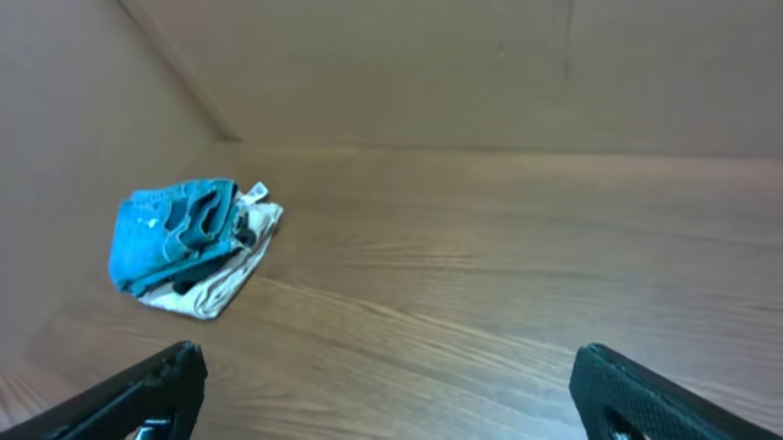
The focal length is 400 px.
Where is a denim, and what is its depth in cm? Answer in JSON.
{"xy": [175, 219], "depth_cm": 74.0}
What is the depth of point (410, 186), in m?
0.780
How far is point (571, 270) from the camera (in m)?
0.563
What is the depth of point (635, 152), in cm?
66.9
